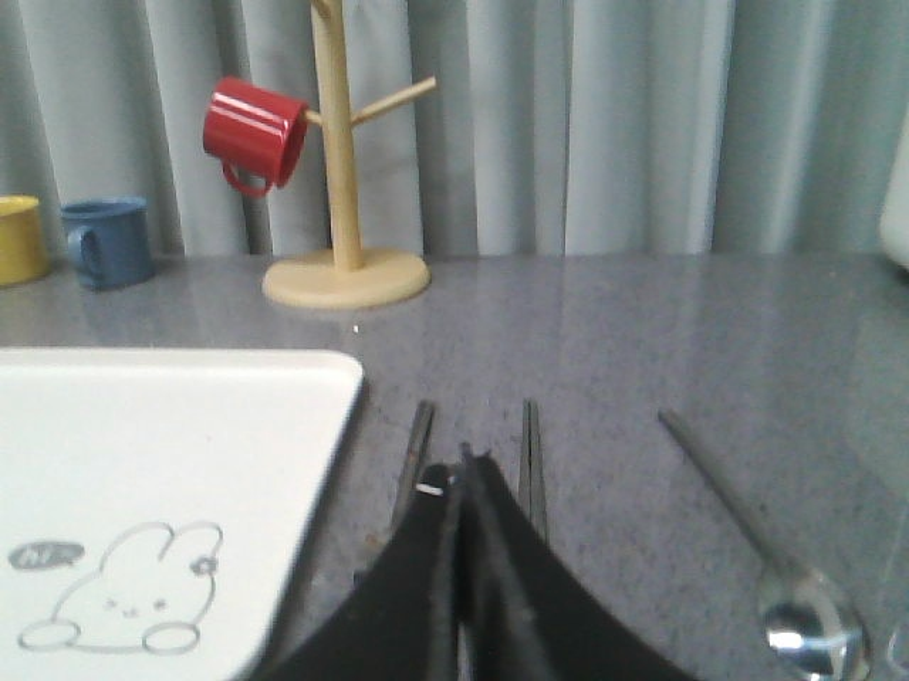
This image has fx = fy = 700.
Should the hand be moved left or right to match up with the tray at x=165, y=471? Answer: left
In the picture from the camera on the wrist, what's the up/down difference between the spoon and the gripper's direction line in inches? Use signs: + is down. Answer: 4.8
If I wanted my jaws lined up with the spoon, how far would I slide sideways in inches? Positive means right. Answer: 5.0
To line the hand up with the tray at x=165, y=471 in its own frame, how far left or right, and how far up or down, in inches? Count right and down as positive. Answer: (-5.9, 4.9)
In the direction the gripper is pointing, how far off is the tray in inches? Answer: 8.3
